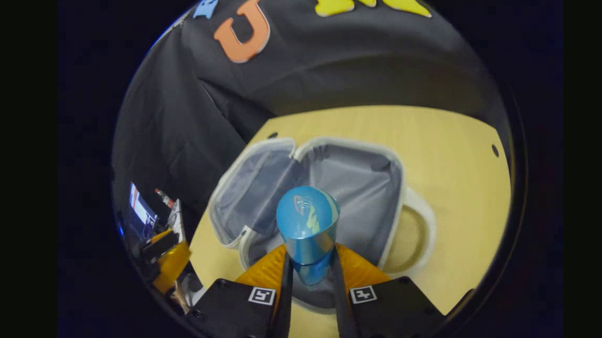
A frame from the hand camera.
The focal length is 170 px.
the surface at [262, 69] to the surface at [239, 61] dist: 7.6 cm
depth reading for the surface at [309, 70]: 37.1 cm
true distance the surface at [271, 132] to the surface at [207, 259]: 51.0 cm
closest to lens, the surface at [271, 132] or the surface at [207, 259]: the surface at [207, 259]
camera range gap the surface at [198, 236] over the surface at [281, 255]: 30.7 cm
